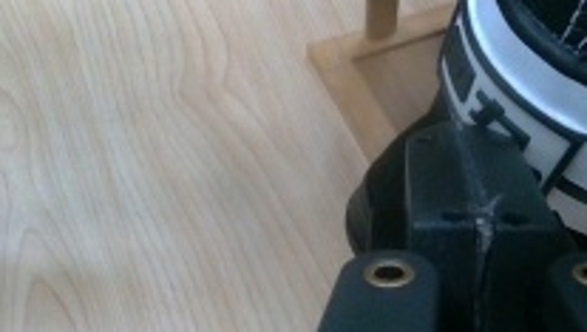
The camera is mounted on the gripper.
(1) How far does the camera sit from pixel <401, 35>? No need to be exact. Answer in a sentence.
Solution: By my estimate, pixel <401, 35> is 0.38 meters from the camera.
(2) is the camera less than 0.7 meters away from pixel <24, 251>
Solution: Yes
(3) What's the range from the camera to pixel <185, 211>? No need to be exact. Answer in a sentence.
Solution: Pixel <185, 211> has a depth from the camera of 0.33 meters.
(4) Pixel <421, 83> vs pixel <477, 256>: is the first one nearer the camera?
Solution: No
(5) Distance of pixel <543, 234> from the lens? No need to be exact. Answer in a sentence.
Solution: Seen from the camera, pixel <543, 234> lies at a depth of 0.08 meters.
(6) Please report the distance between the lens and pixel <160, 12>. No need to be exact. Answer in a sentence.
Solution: Looking through the camera, pixel <160, 12> is about 0.41 meters away.
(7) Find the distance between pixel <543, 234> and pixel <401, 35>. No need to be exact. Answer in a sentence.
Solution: The vector from pixel <543, 234> to pixel <401, 35> has a length of 0.32 meters.
